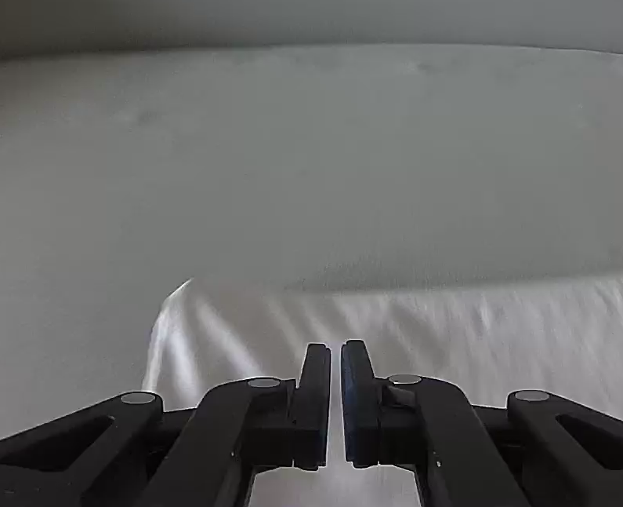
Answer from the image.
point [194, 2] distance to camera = 47.3 centimetres
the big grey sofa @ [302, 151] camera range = 35.9 centimetres
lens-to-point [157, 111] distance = 39.8 centimetres
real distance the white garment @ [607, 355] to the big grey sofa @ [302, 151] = 21.3 centimetres
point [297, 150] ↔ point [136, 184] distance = 10.0 centimetres
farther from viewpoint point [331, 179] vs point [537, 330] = Point [331, 179]
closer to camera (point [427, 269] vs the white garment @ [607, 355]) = The white garment @ [607, 355]
